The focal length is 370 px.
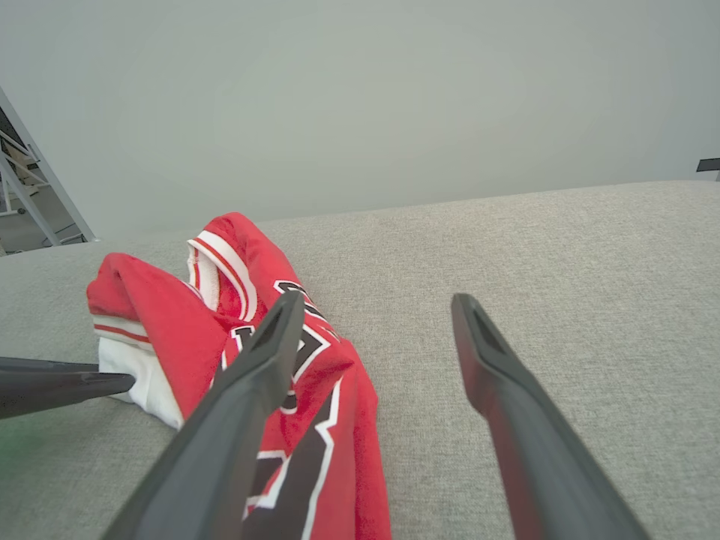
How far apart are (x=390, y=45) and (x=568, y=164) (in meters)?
0.330

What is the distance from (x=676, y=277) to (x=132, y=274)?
14.14 inches

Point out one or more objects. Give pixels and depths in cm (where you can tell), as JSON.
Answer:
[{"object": "jersey", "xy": [305, 420]}, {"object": "white sleeve", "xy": [136, 375], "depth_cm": 22.7}, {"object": "pale wall", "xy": [365, 97], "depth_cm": 55.4}]

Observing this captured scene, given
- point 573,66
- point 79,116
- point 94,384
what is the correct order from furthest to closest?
point 79,116 > point 573,66 > point 94,384

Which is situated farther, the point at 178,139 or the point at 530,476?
the point at 178,139

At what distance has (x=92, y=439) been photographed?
212 millimetres

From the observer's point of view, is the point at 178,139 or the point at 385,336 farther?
the point at 178,139

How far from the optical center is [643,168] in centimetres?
56.1

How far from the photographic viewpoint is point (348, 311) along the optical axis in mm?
264

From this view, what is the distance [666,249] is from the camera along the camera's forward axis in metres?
0.271

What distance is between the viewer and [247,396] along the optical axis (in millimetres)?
72

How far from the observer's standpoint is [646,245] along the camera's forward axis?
279mm

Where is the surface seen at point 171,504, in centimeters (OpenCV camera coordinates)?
(-2.7, 3.4, 5.3)

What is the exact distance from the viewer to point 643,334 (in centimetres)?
21.0

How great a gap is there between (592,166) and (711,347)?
460mm

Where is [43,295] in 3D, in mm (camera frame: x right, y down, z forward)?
(-317, 26, 363)

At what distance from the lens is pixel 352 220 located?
41.0 centimetres

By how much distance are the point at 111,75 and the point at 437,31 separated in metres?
0.518
